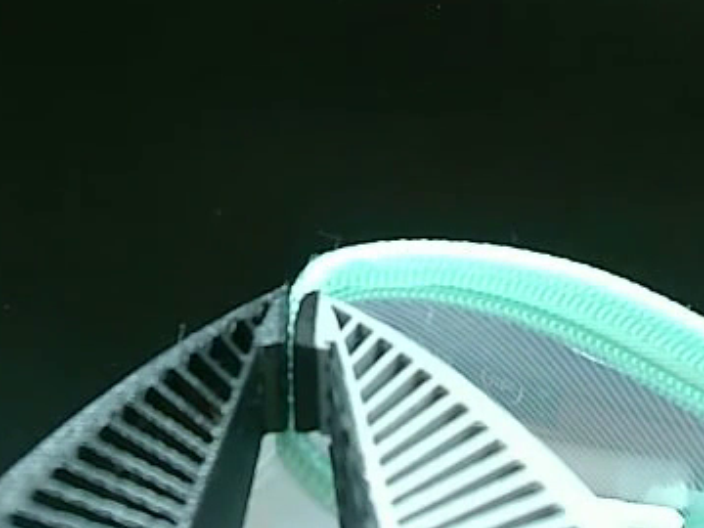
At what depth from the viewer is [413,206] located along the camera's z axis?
0.940 ft

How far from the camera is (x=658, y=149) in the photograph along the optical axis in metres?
0.30

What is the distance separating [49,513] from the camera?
9.1 cm

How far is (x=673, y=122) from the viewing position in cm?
29.8

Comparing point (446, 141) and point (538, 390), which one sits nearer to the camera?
point (538, 390)

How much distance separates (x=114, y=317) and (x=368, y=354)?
16.4 cm

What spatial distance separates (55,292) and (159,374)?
161 millimetres

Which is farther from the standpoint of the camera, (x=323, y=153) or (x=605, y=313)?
(x=323, y=153)

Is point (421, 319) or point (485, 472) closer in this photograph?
point (485, 472)

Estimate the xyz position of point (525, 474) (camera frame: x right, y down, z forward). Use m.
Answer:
(0.018, 0.022, 0.096)

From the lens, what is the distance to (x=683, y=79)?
29.9 cm

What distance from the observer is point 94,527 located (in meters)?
0.09

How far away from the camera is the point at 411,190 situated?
11.25 inches

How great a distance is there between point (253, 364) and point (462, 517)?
0.138 ft

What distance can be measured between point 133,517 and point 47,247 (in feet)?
0.61

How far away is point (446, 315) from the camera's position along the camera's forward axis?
0.545 ft

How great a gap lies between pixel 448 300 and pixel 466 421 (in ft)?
0.20

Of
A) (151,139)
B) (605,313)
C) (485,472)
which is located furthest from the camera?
(151,139)

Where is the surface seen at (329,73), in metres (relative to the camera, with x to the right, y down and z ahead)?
(-0.007, -0.060, 0.278)

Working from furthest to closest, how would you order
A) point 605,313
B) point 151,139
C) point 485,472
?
point 151,139, point 605,313, point 485,472

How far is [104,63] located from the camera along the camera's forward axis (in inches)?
10.42

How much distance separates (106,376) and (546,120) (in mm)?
161

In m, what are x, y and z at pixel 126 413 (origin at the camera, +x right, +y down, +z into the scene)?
(-0.027, 0.018, 0.108)
